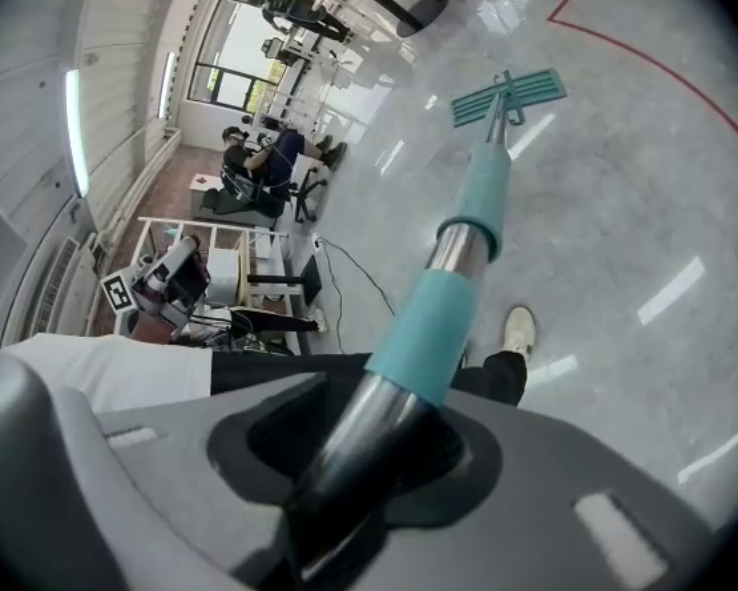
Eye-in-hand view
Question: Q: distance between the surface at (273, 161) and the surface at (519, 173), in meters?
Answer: Approximately 1.610 meters

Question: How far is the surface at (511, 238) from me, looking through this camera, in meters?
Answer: Approximately 0.617 meters

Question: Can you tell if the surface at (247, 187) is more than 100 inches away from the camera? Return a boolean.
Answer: False

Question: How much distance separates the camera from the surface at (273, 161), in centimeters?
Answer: Approximately 126.6 centimeters

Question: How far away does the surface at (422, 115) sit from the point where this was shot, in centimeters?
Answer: Approximately 82.9 centimeters

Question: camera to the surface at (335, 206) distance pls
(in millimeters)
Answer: Approximately 1527 millimeters

